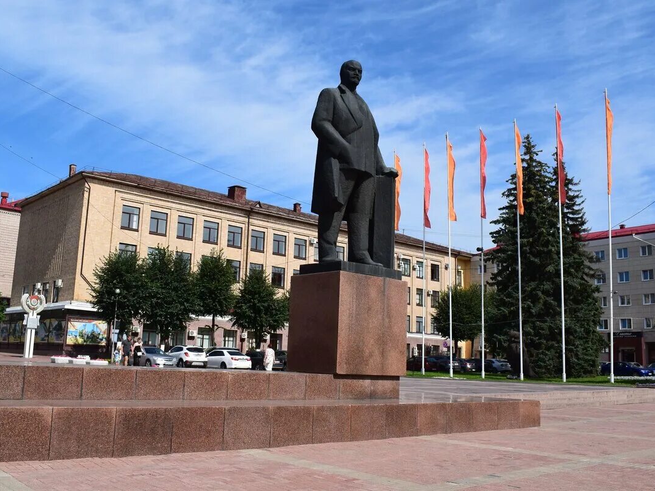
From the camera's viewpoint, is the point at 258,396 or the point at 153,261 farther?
the point at 153,261

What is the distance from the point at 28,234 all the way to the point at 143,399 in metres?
47.7

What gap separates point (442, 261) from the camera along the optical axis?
65972 millimetres

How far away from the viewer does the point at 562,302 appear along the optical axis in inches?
1260

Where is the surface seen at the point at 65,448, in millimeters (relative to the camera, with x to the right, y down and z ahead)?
(-2411, 1876, 5965)

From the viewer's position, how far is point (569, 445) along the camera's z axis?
29.7ft

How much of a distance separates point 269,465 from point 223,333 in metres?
42.2

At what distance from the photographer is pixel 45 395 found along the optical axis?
22.4 ft

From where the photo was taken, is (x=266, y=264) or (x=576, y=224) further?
(x=266, y=264)

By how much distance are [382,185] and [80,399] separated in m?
5.75

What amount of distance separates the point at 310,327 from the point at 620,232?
59975mm

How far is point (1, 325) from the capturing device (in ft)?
163

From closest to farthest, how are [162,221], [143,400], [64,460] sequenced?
[64,460], [143,400], [162,221]

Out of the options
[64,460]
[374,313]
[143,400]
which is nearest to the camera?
[64,460]

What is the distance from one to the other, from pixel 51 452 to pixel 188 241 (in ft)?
137

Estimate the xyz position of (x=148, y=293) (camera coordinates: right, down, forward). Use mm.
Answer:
(-10813, 2906, 39070)

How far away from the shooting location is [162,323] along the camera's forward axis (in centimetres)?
4026

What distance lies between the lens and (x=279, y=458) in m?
6.76

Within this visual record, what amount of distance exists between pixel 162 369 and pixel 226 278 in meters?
36.0

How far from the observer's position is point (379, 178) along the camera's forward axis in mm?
10617

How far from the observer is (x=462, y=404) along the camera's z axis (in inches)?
389

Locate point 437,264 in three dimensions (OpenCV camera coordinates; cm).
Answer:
(1107, 194, 6515)

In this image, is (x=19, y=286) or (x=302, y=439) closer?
(x=302, y=439)
